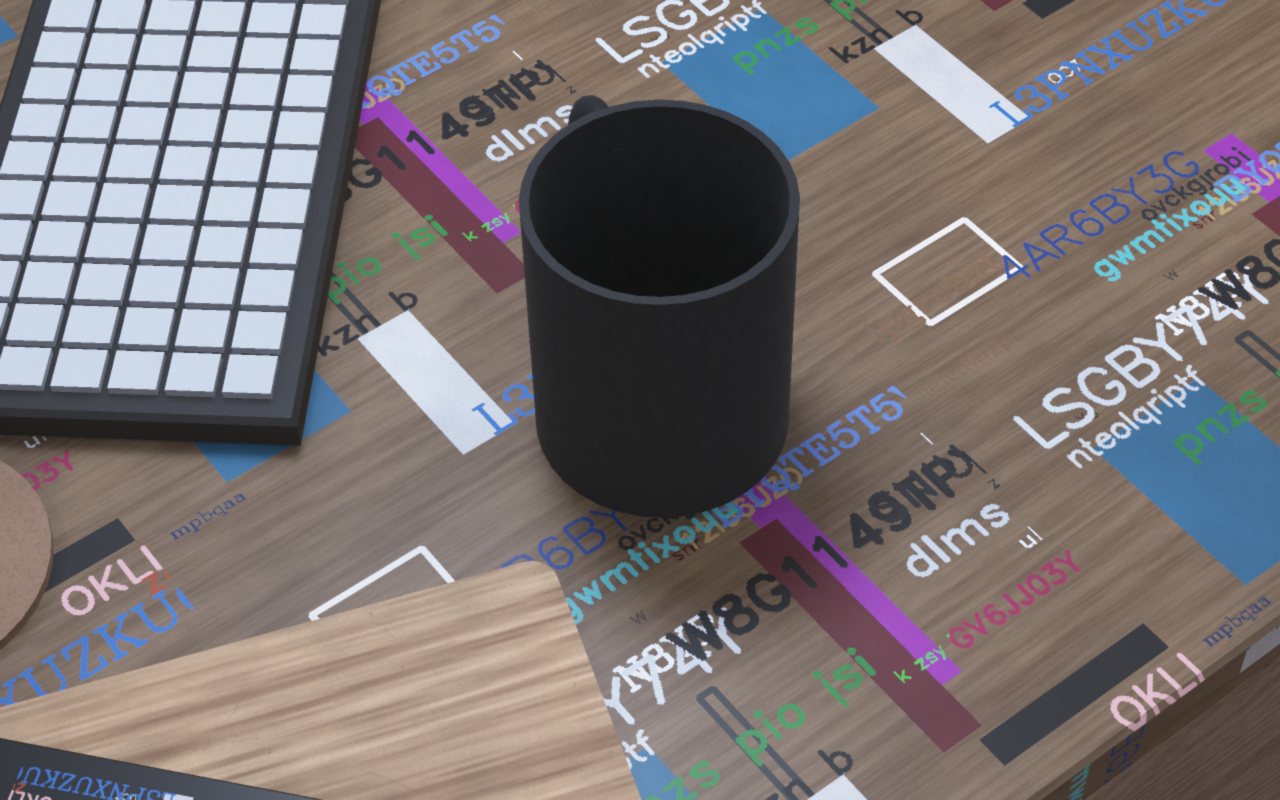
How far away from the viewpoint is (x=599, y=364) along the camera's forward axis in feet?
2.454

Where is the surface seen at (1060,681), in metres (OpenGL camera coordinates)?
(0.128, -0.086, -0.760)

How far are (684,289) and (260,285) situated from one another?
5.66 inches

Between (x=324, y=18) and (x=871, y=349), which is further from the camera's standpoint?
(x=324, y=18)

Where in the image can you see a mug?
(667, 363)

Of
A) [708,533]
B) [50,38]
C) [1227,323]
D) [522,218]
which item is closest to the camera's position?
[522,218]

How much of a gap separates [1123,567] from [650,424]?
0.518ft

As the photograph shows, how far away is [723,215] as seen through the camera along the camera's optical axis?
80.1 centimetres

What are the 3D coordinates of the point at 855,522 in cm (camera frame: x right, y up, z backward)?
(6.9, -3.9, -79.9)

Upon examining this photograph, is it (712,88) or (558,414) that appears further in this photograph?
(712,88)

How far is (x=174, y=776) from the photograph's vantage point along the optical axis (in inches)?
27.41

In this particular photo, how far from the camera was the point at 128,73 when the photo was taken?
914 millimetres

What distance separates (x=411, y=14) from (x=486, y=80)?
0.047 meters

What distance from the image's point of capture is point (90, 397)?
2.684 ft

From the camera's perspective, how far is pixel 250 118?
0.894m

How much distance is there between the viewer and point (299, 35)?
3.027 ft

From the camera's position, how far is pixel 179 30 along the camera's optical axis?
3.032ft
